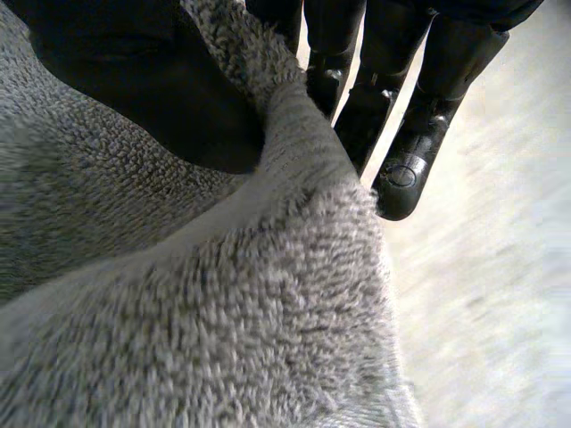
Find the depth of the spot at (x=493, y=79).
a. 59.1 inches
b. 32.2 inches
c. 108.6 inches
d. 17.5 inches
b
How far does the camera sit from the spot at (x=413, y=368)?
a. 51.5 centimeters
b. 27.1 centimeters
a
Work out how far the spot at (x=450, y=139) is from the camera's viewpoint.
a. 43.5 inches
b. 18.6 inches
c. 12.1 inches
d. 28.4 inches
d
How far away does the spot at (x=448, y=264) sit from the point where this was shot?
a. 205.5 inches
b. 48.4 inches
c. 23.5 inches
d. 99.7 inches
c
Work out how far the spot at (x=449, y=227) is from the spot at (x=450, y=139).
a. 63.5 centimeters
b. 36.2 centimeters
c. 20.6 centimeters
c
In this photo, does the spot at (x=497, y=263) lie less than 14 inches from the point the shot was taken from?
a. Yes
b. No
b
